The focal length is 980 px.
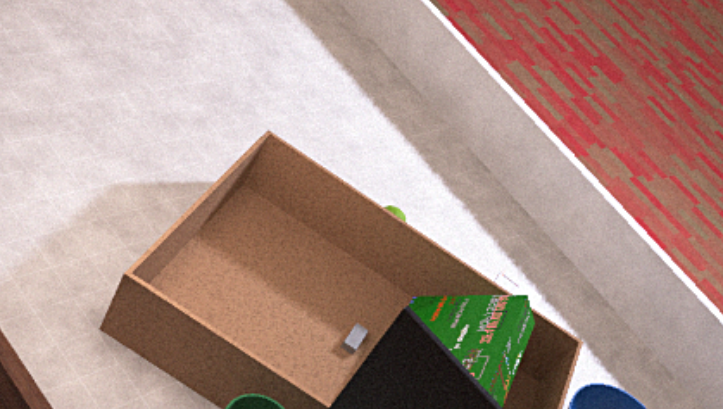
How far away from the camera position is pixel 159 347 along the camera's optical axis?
129.5cm

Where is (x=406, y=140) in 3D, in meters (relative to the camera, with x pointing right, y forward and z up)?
(0.087, 1.911, 0.124)

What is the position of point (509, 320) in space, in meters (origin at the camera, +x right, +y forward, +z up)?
(0.217, 1.423, -0.169)

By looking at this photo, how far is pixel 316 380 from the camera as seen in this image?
4.627 feet

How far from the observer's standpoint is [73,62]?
1653mm

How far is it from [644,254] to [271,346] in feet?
2.42

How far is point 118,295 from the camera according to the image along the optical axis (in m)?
1.27

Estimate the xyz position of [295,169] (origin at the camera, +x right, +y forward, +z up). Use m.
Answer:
(-0.103, 1.569, 0.054)

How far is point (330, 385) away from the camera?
1414 mm

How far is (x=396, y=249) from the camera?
1575mm

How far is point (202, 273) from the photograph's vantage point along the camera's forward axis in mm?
1458

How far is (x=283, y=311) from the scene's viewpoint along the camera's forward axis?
147.4 cm

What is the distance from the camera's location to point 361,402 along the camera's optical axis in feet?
3.61
